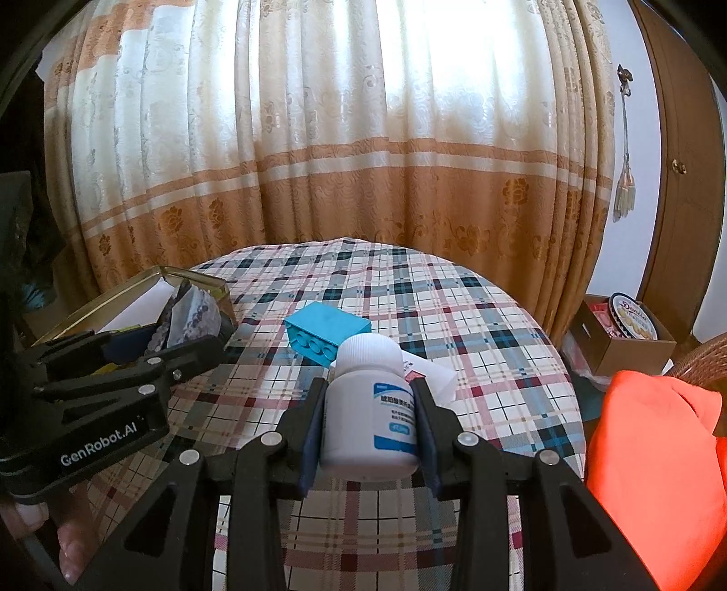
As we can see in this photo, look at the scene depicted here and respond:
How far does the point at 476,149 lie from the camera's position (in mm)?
540

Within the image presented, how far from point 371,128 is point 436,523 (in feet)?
1.971

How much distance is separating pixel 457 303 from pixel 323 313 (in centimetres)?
13.6

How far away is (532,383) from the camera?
6.78 inches

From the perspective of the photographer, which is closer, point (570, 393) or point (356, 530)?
point (356, 530)

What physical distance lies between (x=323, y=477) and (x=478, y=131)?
700 mm

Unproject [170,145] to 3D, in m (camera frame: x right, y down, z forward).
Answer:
(-0.555, -0.476, 0.537)

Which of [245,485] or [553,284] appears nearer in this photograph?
[245,485]

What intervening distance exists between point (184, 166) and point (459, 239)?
81.0 centimetres

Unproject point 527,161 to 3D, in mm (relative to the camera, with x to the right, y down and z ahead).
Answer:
(410, -387, 548)

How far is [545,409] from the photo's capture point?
151mm

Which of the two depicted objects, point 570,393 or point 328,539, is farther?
point 570,393

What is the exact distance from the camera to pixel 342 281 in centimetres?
34.5

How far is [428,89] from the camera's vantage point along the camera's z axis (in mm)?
447

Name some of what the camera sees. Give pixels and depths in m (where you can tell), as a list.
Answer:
- white pill bottle (370, 409): 0.088 m
- orange cloth (659, 455)
- cardboard box (623, 332)
- blue brick (327, 334): 0.206 m

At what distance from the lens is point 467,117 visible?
50.8 centimetres

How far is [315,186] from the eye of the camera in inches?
22.28

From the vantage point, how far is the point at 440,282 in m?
0.315
